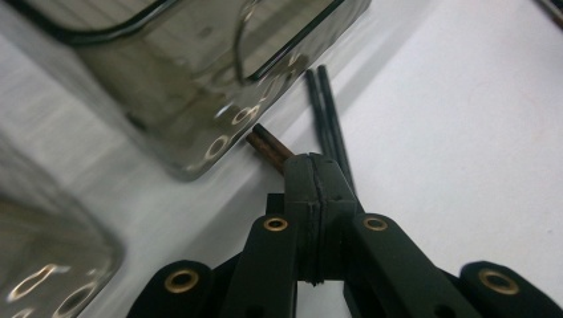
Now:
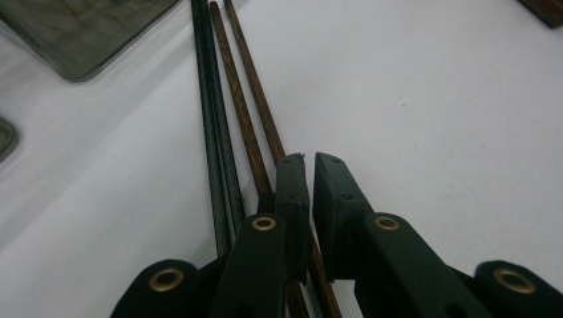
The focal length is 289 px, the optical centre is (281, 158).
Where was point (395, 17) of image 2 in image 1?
[522, 119]
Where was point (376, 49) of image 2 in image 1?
[509, 157]
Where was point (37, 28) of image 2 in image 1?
[180, 144]
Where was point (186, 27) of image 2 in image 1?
[303, 114]
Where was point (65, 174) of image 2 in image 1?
hidden
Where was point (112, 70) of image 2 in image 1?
[224, 166]
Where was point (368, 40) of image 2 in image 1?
[499, 145]
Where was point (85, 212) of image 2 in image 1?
out of view
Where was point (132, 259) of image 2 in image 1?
out of view
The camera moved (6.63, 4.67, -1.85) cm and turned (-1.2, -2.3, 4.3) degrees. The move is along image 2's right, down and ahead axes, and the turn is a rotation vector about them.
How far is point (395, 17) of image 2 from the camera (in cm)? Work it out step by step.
Match in image 1: (522, 119)
Lens distortion: small
With the camera's turn undone = (522, 119) rotated by (1.2, 2.3, -4.3) degrees = (539, 92)
Disparity in x = 539 - 395 = 144 px
Pixels from centre = 539 - 281 = 258 px
Depth = (focal length * move right - pixels from centre * move ahead) / disparity = (289 * 6.63 - 258 * (-1.85)) / 144 = (1916.07 - (-477.3)) / 144 = 2393.37 / 144 = 16.6 cm
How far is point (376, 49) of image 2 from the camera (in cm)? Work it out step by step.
Match in image 1: (509, 157)
Lens distortion: small
With the camera's turn undone = (509, 157) rotated by (1.2, 2.3, -4.3) degrees = (528, 133)
Disparity in x = 528 - 376 = 152 px
Pixels from centre = 528 - 281 = 247 px
Depth = (focal length * move right - pixels from centre * move ahead) / disparity = (289 * 6.63 - 247 * (-1.85)) / 152 = (1916.07 - (-456.95)) / 152 = 2373.02 / 152 = 15.6 cm
